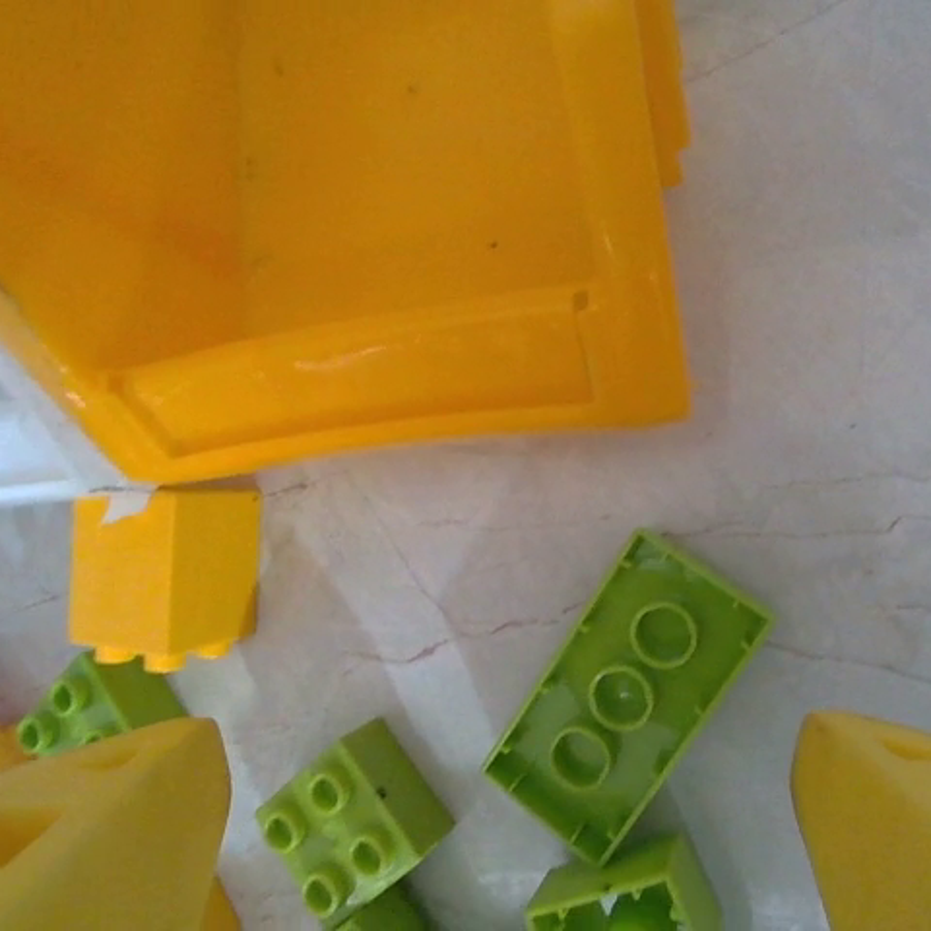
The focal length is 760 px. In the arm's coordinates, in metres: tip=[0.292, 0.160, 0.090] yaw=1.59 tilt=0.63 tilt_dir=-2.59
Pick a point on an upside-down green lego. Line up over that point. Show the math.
Upside-down green lego: pixel (631, 689)
Where the gripper would land: (620, 659)
Error right in the picture ≈ 0.002 m
Error up in the picture ≈ -0.006 m
Picture right, in the arm's axes = (cos(yaw), sin(yaw)) = (cos(1.59), sin(1.59)) = (-0.019, 1.000)
Picture up, in the arm's axes = (-sin(yaw), cos(yaw)) = (-1.000, -0.019)
Move = error right × picture right + error up × picture up = 0.002 × (-0.019, 1.000) + (-0.006) × (-1.000, -0.019) = (0.006, 0.002) m
New position = tip + move = (0.292, 0.160) + (0.006, 0.002) = (0.298, 0.162) m
Distance to move = √(0.006² + 0.002²) = 0.006 m
Already lined up (within 0.02 m)? 0.006 < 0.02, so yes
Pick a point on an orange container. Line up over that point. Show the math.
Orange container: pixel (369, 388)
Where the gripper would land: (620, 659)
Error right in the picture ≈ -0.040 m
Error up in the picture ≈ 0.054 m
Picture right, in the arm's axes = (cos(yaw), sin(yaw)) = (cos(1.59), sin(1.59)) = (-0.019, 1.000)
Picture up, in the arm's axes = (-sin(yaw), cos(yaw)) = (-1.000, -0.019)
Move = error right × picture right + error up × picture up = -0.040 × (-0.019, 1.000) + 0.054 × (-1.000, -0.019) = (-0.053, -0.041) m
New position = tip + move = (0.292, 0.160) + (-0.053, -0.041) = (0.239, 0.119) m
Distance to move = √((-0.053)² + (-0.041)²) = 0.067 m
Already lined up (within 0.02 m)? 0.067 ≥ 0.02, so no
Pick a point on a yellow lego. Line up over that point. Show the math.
Yellow lego: pixel (167, 561)
Where the gripper would land: (620, 659)
Error right in the picture ≈ -0.100 m
Error up in the picture ≈ 0.021 m
Picture right, in the arm's axes = (cos(yaw), sin(yaw)) = (cos(1.59), sin(1.59)) = (-0.019, 1.000)
Picture up, in the arm's axes = (-sin(yaw), cos(yaw)) = (-1.000, -0.019)
Move = error right × picture right + error up × picture up = -0.100 × (-0.019, 1.000) + 0.021 × (-1.000, -0.019) = (-0.019, -0.100) m
New position = tip + move = (0.292, 0.160) + (-0.019, -0.100) = (0.273, 0.060) m
Distance to move = √((-0.019)² + (-0.100)²) = 0.102 m
Already lined up (within 0.02 m)? 0.102 ≥ 0.02, so no
